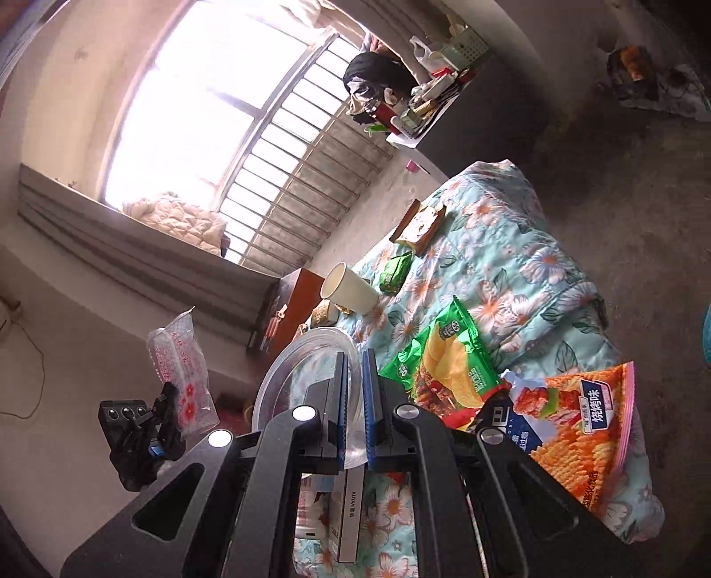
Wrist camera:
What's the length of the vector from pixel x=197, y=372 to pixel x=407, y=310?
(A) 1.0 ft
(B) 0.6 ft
A
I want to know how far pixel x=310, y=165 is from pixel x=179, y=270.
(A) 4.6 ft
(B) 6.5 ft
A
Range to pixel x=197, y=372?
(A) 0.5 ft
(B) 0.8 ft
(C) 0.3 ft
B
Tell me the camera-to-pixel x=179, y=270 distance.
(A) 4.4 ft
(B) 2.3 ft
A
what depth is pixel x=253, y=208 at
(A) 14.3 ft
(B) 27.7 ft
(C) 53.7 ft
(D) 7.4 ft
D
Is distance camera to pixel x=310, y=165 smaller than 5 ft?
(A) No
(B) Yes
A
